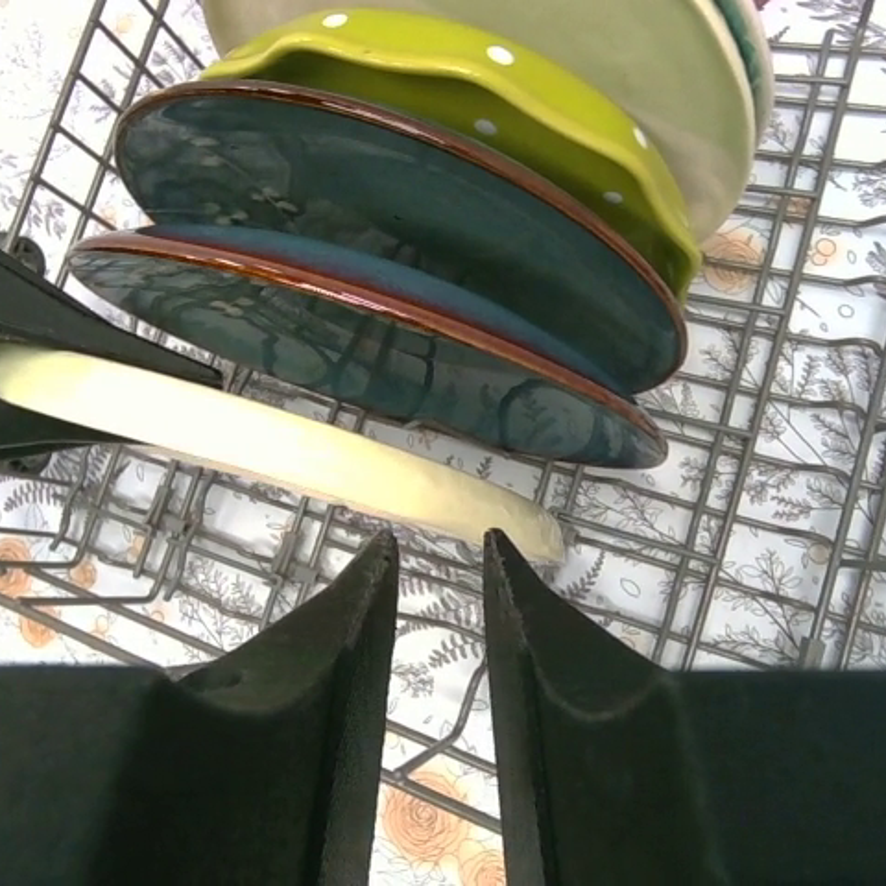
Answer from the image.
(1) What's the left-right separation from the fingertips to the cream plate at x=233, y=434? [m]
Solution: 0.045 meters left
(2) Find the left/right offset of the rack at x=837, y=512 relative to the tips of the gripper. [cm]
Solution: 17.1 centimeters right
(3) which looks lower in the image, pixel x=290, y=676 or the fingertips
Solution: pixel x=290, y=676
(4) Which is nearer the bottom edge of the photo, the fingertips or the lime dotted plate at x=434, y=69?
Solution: the fingertips
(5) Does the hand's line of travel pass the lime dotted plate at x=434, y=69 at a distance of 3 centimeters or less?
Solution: no
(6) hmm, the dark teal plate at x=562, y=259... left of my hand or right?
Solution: right
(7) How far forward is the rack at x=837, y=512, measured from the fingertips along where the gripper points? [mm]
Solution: 101 millimeters
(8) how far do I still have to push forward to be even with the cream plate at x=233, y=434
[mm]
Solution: 23 millimeters
